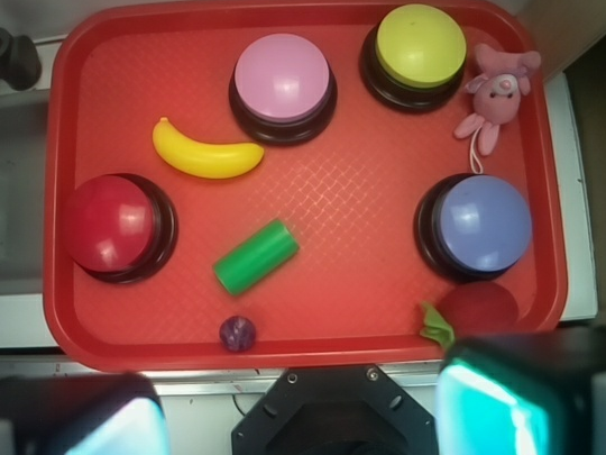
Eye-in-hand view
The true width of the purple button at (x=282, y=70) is 7.0 cm.
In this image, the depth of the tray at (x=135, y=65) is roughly 30.4 cm.
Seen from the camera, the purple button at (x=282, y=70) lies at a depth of 27.3 cm.
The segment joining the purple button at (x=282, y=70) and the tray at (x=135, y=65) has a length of 13.3 cm.
